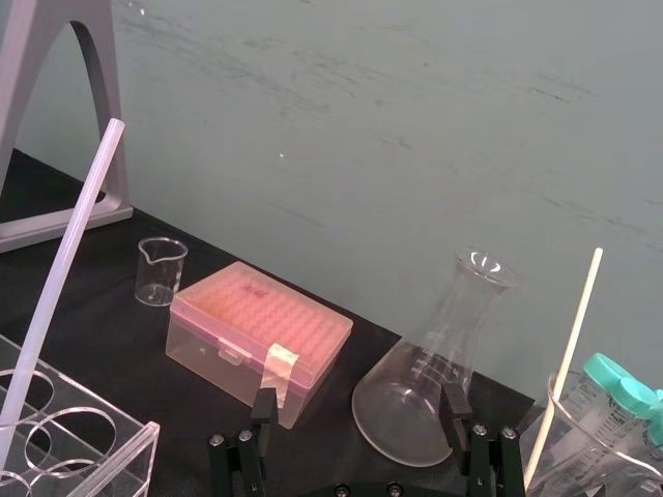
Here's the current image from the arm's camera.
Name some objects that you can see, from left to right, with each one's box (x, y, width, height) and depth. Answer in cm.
- gray plastic stand: [0, 0, 133, 253], 29.4 cm
- small glass beaker: [135, 237, 53, 69], 33.0 cm
- pink pipette tip box: [166, 262, 186, 166], 27.4 cm
- glass Erlenmeyer flask: [352, 248, 164, 219], 28.5 cm
- small glass beaker: [518, 373, 145, 124], 24.7 cm

